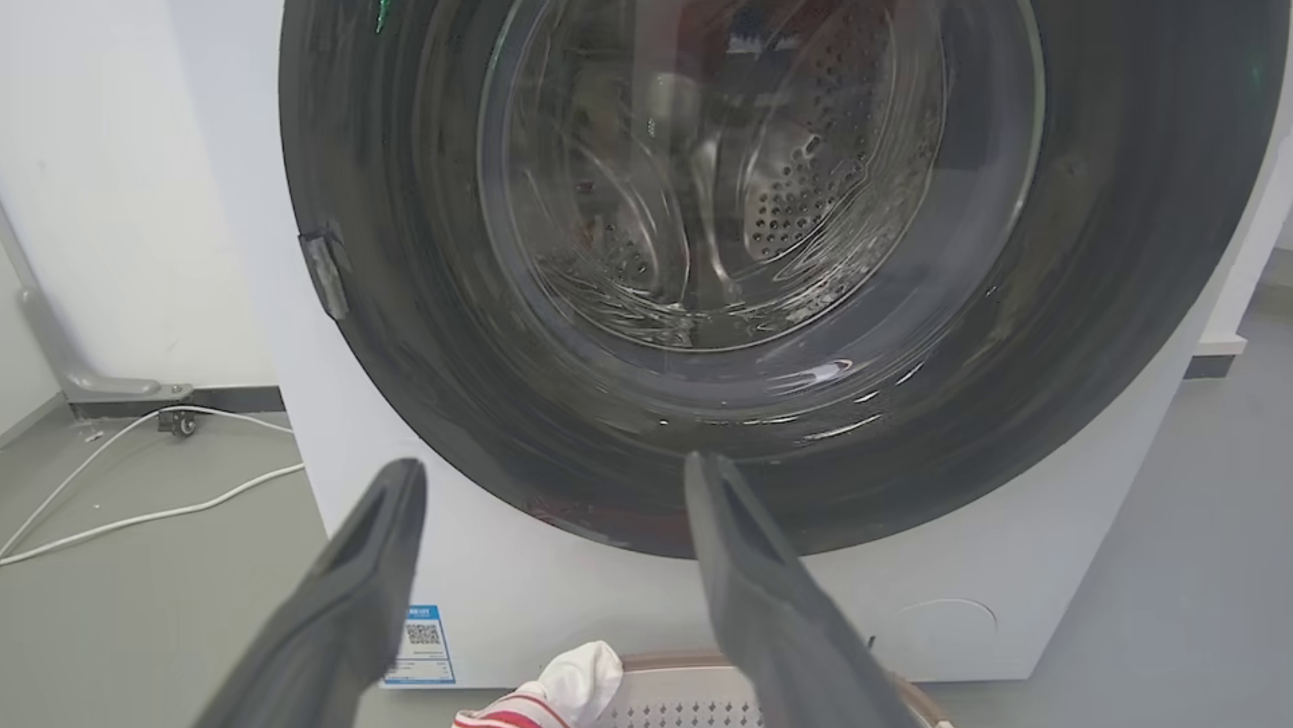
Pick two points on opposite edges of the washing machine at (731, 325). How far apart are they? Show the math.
Real size ≈ 59.7 cm
Endpoints: (265, 325), (1202, 325)
Size in pixels = 1202 - 265 = 937 px
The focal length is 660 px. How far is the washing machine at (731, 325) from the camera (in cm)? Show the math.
Distance from the camera = focal length * real size / size in pixels = 660 * 59.7 / 937 = 42.1 cm
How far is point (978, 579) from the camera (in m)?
0.527
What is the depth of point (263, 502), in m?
0.946
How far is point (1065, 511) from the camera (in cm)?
48.7
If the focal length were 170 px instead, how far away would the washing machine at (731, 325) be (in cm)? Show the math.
Distance from the camera = focal length * real size / size in pixels = 170 * 59.7 / 937 = 10.8 cm
